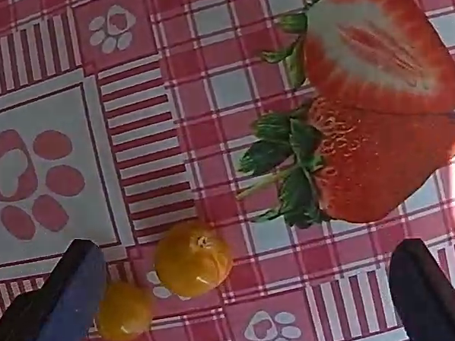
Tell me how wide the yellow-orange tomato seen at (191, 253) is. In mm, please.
about 24 mm
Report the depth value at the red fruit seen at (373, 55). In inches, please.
about 6.2 in
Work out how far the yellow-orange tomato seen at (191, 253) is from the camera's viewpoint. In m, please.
about 0.142 m
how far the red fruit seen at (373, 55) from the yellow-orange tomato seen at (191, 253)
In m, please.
about 0.090 m
